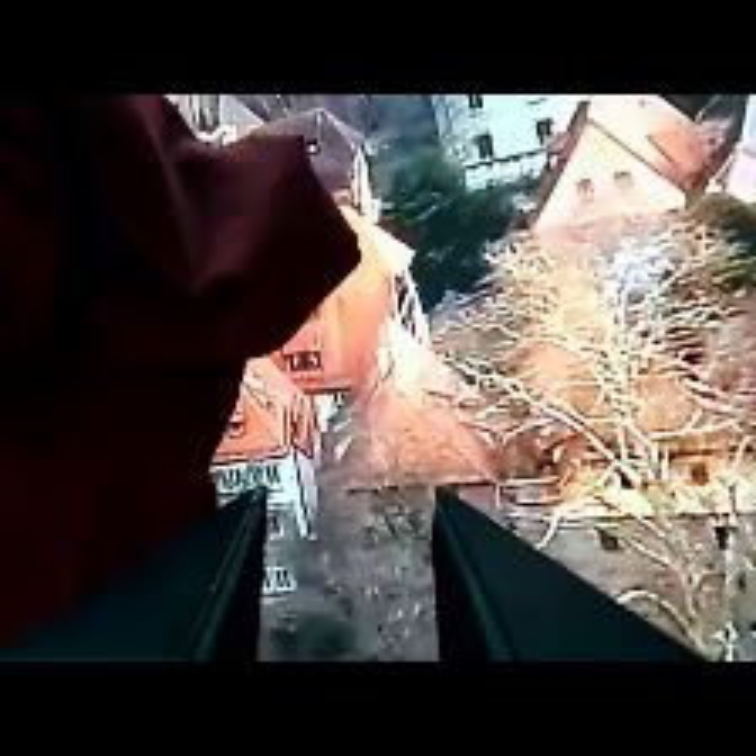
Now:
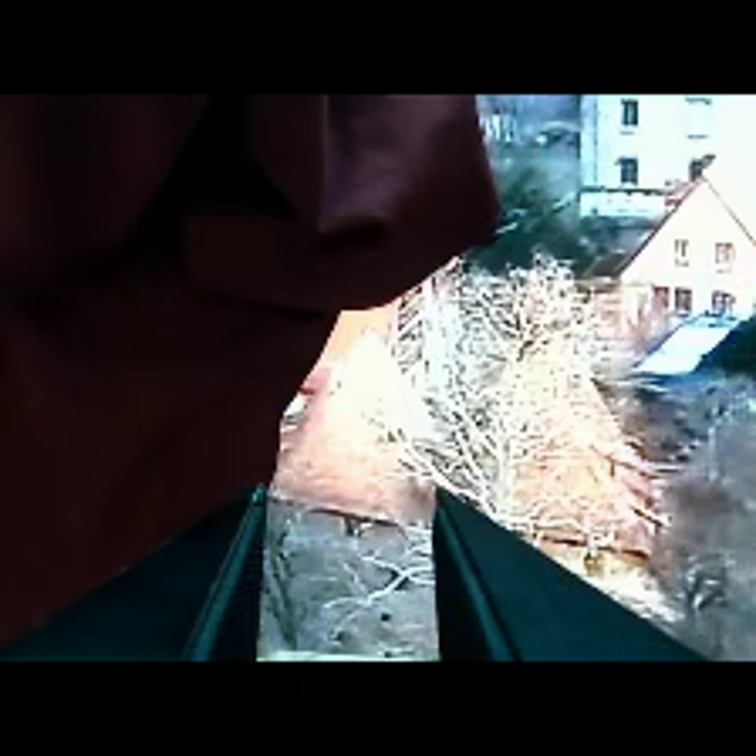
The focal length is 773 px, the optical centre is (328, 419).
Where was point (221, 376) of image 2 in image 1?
[153, 441]
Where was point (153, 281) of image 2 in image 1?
[81, 372]
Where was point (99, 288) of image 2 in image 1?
[39, 388]
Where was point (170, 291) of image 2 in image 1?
[96, 378]
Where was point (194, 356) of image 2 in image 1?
[127, 429]
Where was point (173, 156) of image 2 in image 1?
[59, 263]
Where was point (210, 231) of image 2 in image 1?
[113, 318]
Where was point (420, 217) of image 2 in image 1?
[277, 265]
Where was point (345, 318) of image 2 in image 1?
[253, 367]
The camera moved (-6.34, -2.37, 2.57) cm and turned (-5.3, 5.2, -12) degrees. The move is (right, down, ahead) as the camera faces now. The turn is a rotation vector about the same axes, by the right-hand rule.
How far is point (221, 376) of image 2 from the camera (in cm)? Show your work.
In image 1: (153, 441)
Lens distortion: small
Corrected for the turn = (153, 441) rotated by (5.3, -5.2, 12) degrees = (84, 324)
Parallax in x = 84 − 221 = -137 px
Pixels from centre = 84 − 328 = -244 px
Depth = (focal length × move right − pixels from centre × move ahead) ÷ parallax = (773 × (-6.34) − (-244) × 2.57) ÷ (-137) = (-4900.82 − (-627.08)) ÷ (-137) = -4273.74 ÷ (-137) = 31.2 cm
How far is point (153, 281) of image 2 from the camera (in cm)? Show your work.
In image 1: (81, 372)
Lens distortion: small
Corrected for the turn = (81, 372) rotated by (5.3, -5.2, 12) degrees = (22, 237)
Parallax in x = 22 − 153 = -131 px
Pixels from centre = 22 − 328 = -306 px
Depth = (focal length × move right − pixels from centre × move ahead) ÷ parallax = (773 × (-6.34) − (-306) × 2.57) ÷ (-131) = (-4900.82 − (-786.42)) ÷ (-131) = -4114.4 ÷ (-131) = 31.4 cm
